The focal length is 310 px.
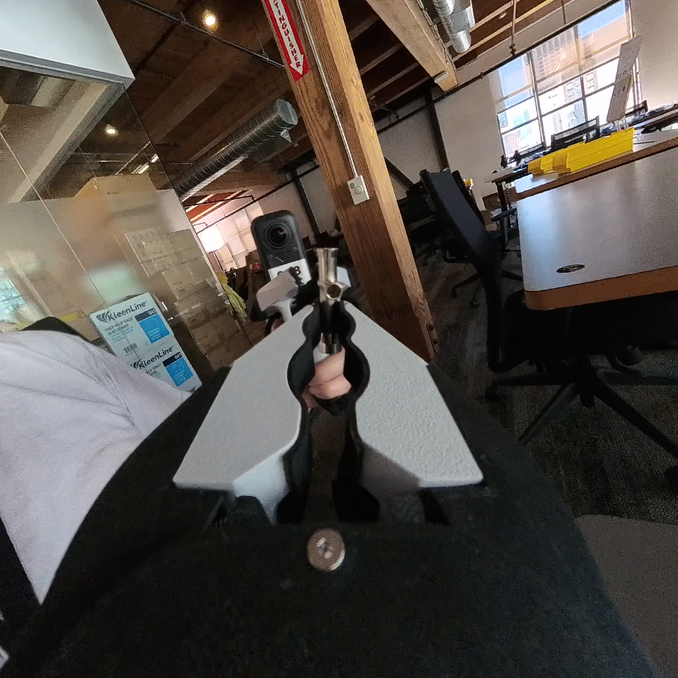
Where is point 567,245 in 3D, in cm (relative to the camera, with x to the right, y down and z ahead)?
(43.0, -17.7, 60.0)

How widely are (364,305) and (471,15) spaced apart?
393.4 centimetres

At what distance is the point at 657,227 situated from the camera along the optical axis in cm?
52.2

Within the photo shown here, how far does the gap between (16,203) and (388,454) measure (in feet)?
7.815

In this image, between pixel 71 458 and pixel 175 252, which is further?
pixel 175 252

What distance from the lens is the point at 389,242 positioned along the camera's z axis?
1720 mm

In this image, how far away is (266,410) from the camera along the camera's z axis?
80 millimetres

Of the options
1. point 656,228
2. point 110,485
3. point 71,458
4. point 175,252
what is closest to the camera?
point 110,485

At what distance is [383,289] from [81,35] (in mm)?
2470

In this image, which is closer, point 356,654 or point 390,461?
point 356,654

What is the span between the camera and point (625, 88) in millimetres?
2042

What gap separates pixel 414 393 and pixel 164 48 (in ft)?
16.343

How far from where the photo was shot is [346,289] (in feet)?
0.727

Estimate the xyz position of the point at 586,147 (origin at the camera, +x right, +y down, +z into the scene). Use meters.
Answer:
(1.276, -0.991, 1.629)

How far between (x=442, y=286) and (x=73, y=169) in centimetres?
310.6

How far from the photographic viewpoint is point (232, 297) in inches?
142.32

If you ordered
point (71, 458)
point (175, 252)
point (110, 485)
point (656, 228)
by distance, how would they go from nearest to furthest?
point (110, 485), point (71, 458), point (656, 228), point (175, 252)

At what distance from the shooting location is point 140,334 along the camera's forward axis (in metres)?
2.009

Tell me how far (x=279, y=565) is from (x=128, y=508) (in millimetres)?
33

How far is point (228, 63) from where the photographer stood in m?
3.569

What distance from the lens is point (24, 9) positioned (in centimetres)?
164.1

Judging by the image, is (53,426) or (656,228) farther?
(656,228)

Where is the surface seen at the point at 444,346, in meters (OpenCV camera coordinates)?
(0.690, 0.043, 2.076)
